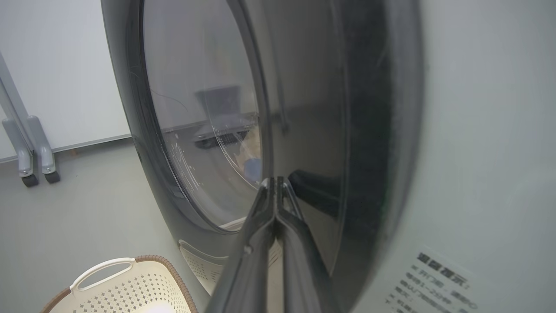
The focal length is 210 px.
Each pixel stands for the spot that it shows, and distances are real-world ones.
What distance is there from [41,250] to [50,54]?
77.1 centimetres

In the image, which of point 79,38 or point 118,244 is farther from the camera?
point 79,38

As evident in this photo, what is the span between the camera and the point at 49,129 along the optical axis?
923 mm

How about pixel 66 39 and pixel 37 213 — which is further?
pixel 66 39

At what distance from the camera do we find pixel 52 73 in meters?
0.852

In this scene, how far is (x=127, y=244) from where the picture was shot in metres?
0.624

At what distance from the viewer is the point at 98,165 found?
0.959 m

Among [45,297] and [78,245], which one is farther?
[78,245]

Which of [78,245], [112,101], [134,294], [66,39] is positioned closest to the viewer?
[134,294]

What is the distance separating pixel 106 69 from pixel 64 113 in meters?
0.273

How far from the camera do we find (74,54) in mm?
869

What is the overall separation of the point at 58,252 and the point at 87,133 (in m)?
0.660

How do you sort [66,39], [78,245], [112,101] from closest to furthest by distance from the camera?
[78,245] < [66,39] < [112,101]

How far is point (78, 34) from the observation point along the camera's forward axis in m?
0.848

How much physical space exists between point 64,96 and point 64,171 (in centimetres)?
32.6

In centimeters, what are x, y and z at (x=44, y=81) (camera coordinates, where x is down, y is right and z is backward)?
(-31.8, -96.3, -84.8)

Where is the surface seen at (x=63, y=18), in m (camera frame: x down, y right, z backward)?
(-0.550, -0.843, -0.800)

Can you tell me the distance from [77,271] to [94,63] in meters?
0.858

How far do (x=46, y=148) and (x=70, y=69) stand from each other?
368 mm

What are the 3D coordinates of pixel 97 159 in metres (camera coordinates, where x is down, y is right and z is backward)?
(0.010, -0.849, -1.004)

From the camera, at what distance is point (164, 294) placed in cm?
43.3

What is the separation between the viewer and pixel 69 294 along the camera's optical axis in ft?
1.173

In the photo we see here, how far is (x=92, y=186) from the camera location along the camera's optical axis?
32.75 inches
